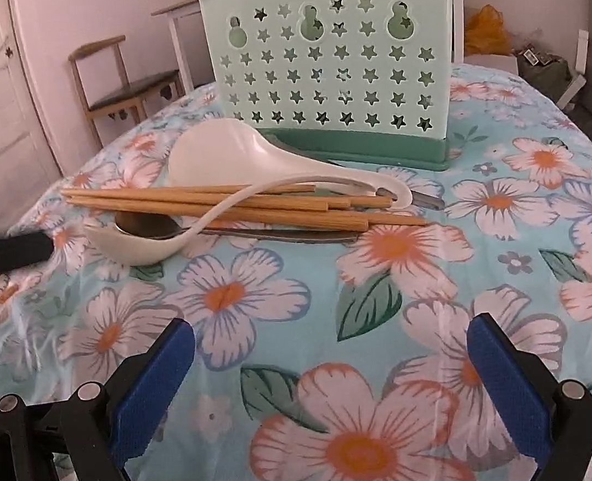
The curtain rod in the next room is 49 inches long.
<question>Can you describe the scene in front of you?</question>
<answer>I'm looking across a table covered with a light blue cloth printed with big pink and white flowers. Chopsticks, pale spoons and some metal utensils lie in a pile in front of a pale green container with star-shaped holes. Blue-padded gripper fingers show at the bottom corners of my view, and there is a chair in the background.</answer>
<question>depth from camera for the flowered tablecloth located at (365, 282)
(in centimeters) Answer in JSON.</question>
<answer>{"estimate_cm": 14.4}</answer>
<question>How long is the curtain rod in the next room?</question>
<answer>The curtain rod is 49 inches long.</answer>
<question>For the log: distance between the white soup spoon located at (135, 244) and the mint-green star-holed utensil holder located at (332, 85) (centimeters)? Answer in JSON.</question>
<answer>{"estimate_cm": 16.0}</answer>
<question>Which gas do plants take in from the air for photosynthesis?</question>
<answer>Carbon dioxide</answer>
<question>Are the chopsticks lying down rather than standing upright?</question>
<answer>Yes, they're lying down.</answer>
